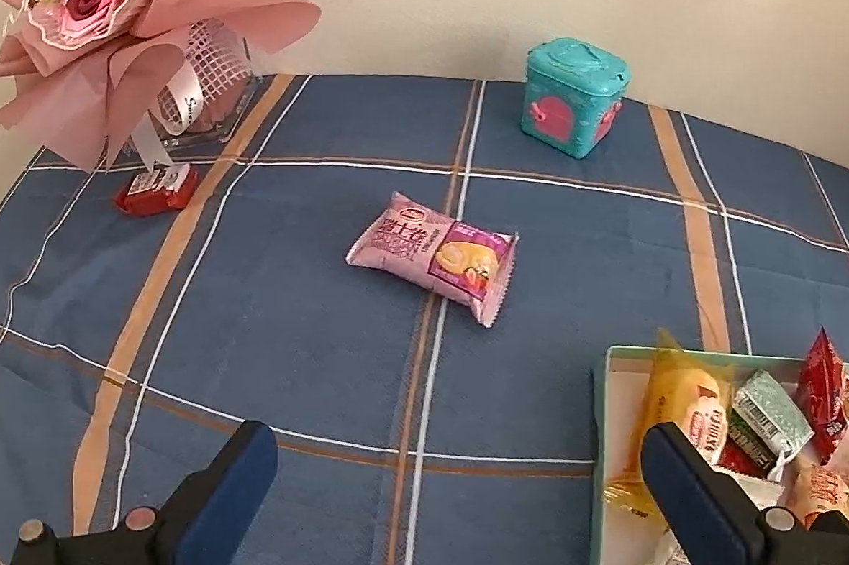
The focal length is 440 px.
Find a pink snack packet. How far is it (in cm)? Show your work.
Pixel: (460, 262)
Endpoints: (374, 222), (507, 283)
Apparent span = √((507 - 374)² + (283 - 222)²) = 146 px
Real span ≈ 9.9 cm
Distance = focal length · real span / apparent span = 440 · 9.9 / 146 = 29.8 cm
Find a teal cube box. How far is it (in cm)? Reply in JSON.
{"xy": [575, 83], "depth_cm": 31.7}
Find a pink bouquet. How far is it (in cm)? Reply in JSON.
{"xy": [132, 19], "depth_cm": 20.2}
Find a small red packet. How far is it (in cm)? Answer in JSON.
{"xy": [156, 190], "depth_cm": 31.7}
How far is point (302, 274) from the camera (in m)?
0.303
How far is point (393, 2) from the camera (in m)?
0.377
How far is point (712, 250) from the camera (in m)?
0.328
